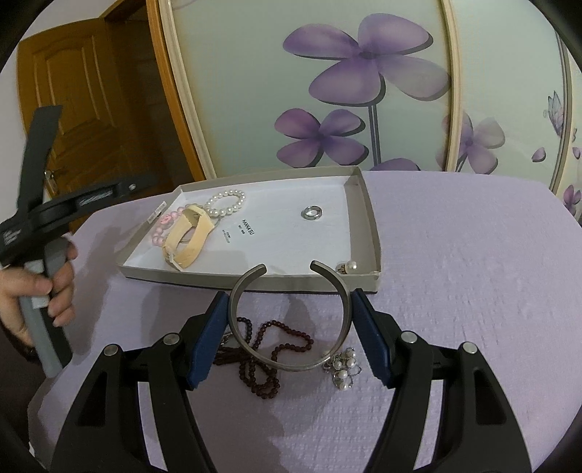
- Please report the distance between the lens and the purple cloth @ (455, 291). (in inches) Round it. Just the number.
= 6
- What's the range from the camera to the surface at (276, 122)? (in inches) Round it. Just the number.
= 24
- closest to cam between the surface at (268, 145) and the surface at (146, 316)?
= surface at (146, 316)
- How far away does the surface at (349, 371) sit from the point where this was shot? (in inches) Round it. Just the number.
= 5
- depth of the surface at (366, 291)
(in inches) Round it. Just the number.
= 7
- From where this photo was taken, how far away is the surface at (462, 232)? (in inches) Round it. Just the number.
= 8
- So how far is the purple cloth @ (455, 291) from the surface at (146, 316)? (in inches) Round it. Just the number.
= 12
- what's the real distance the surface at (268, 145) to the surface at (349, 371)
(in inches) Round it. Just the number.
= 26
